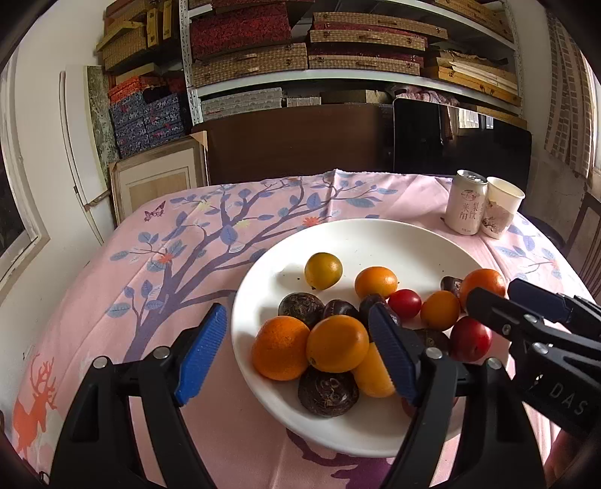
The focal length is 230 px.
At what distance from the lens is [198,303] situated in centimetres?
23.1

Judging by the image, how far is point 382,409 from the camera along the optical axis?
12.6cm

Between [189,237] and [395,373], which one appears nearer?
[395,373]

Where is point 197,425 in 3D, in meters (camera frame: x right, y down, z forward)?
(-0.078, 0.138, 0.127)

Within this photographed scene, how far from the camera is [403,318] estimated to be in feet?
0.582

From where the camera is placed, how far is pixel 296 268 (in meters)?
0.250

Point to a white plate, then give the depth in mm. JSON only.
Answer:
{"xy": [376, 241], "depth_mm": 269}

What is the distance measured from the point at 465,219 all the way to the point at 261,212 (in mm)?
328

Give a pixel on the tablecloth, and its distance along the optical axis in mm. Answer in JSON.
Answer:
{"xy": [150, 263], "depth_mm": 295}

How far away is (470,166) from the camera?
86.3 cm

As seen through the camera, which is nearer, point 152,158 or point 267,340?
point 267,340

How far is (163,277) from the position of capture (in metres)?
0.270

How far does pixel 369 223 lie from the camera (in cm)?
27.6

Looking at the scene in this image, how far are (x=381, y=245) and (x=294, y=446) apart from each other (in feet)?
0.754

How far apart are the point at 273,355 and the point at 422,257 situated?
0.206 meters

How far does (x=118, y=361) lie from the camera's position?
16.6cm

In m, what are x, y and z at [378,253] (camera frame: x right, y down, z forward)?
(0.097, 0.007, 0.263)

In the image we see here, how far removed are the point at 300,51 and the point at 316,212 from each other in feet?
2.840

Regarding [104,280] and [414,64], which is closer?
[104,280]
